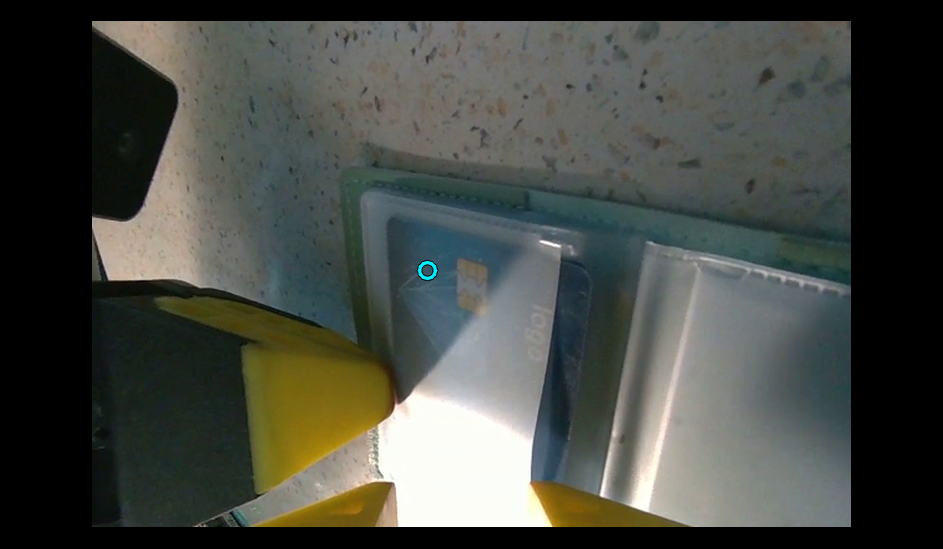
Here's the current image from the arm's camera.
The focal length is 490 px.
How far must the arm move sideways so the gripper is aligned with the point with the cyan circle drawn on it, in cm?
0.7 to the left
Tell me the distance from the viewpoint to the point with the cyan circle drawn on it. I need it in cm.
11.1
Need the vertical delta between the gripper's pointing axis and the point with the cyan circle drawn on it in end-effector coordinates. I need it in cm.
3.4 up
